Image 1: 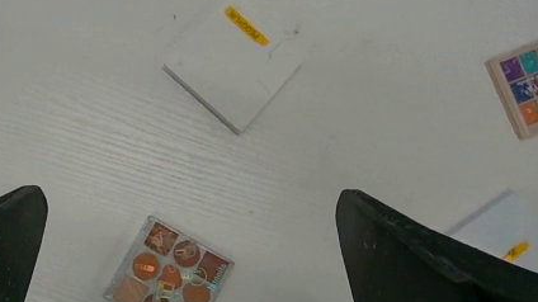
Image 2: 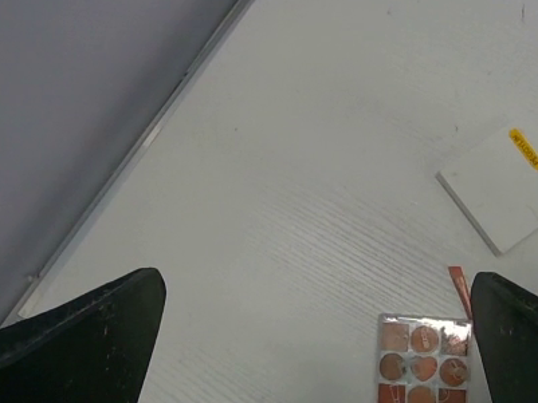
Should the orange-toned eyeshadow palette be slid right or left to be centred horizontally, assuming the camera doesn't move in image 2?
left

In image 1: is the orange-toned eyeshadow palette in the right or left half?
left

